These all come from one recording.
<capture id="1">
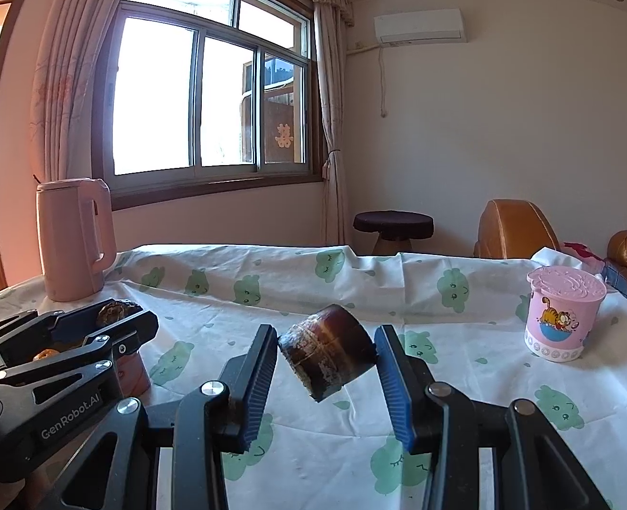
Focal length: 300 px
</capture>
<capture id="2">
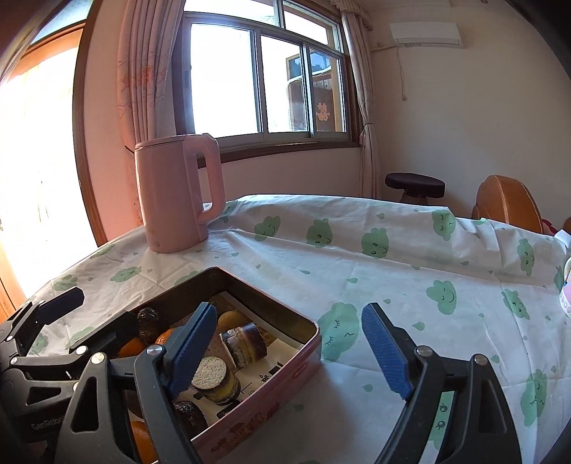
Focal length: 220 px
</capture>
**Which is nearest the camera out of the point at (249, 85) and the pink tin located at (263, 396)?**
the pink tin located at (263, 396)

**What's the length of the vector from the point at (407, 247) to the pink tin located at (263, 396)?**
28.1 cm

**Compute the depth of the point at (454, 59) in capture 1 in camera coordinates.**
183.9 cm

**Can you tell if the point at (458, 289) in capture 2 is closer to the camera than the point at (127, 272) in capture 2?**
yes

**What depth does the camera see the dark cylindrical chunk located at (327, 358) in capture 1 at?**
10.4 cm

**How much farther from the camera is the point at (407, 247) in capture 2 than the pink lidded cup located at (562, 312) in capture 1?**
8.0 cm

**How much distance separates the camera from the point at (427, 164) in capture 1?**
222.9 cm

